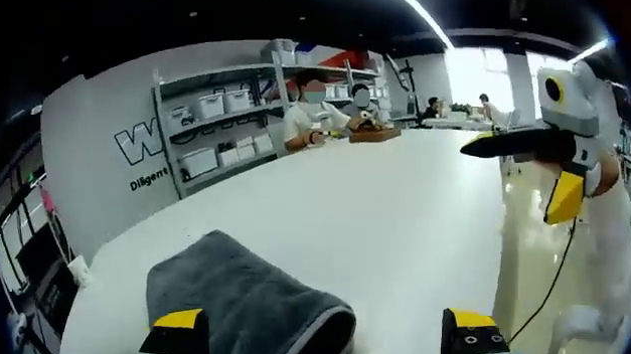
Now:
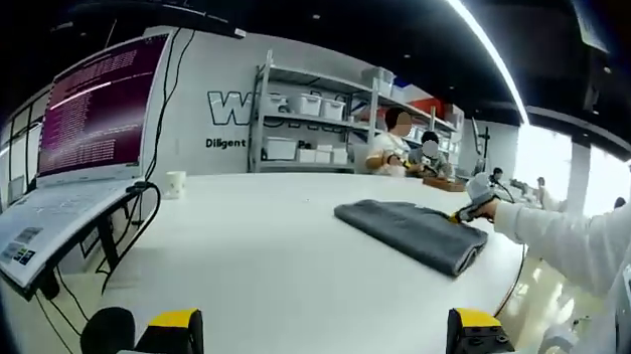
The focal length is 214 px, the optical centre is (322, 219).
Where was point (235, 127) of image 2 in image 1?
[152, 158]
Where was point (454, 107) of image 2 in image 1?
[369, 53]
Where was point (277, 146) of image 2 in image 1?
[196, 160]
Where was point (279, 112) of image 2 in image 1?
[183, 126]
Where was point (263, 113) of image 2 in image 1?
[167, 134]
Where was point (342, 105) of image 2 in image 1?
[246, 91]
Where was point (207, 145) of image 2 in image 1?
[133, 188]
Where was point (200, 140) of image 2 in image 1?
[125, 186]
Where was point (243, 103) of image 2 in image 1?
[150, 131]
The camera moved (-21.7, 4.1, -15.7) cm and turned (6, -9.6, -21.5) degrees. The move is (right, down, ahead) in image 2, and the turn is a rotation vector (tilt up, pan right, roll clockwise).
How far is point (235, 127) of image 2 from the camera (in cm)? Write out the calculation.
Same point in image 1: (152, 158)
Lens distortion: too large to triangulate
Depth by eye ≈ 239.8 cm
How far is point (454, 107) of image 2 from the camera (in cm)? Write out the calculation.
Same point in image 1: (369, 53)
Lens distortion: too large to triangulate
Depth by eye ≈ 411.3 cm
